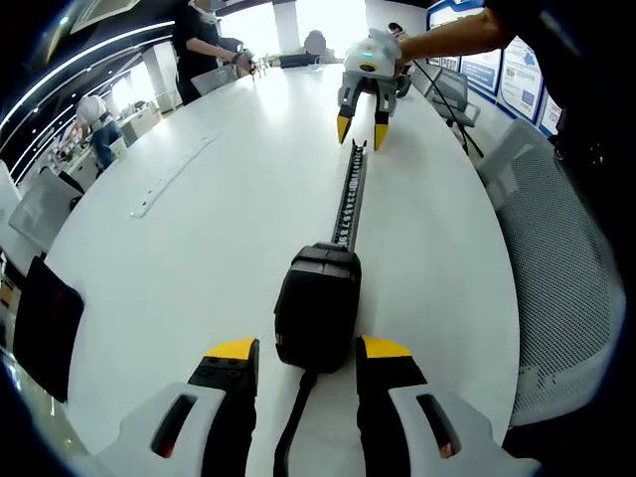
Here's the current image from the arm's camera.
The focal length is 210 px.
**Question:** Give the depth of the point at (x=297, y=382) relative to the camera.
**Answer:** 145mm

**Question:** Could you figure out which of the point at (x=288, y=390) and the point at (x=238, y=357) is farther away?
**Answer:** the point at (x=288, y=390)

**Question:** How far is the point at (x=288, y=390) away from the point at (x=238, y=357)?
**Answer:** 88mm

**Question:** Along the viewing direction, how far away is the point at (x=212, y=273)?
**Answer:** 213mm

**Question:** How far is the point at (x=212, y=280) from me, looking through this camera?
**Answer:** 208mm

